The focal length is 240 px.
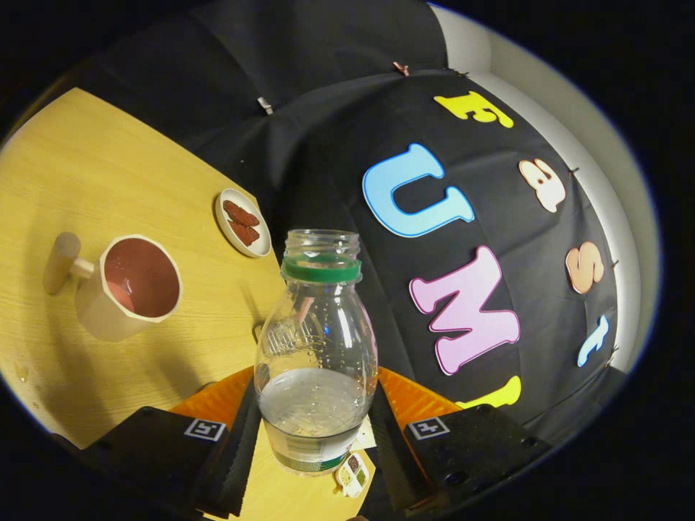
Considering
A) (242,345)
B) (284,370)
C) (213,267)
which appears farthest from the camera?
(213,267)

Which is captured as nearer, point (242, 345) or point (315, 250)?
point (315, 250)

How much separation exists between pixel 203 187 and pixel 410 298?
661 millimetres

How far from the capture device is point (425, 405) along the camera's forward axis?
8.4 cm

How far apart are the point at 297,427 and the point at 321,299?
0.246ft

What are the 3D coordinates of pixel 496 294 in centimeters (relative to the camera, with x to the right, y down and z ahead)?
(44.2, 10.7, 58.8)

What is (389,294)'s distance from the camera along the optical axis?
0.638m

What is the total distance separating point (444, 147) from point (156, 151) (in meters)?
0.854

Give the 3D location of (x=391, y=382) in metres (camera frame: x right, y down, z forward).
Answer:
(0.025, 0.073, 0.109)

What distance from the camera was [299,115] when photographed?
77.0cm

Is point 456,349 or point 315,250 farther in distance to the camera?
point 456,349

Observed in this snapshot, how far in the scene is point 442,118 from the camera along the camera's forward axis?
70.2cm

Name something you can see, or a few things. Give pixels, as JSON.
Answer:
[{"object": "wooden table", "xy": [86, 181]}, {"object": "clear bottle", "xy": [316, 347]}, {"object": "cup", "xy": [129, 286]}]

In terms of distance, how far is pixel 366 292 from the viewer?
25.62 inches

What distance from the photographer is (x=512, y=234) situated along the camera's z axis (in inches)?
23.81

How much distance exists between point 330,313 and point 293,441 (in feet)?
0.285

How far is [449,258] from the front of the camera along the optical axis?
625 millimetres

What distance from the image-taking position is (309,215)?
724mm
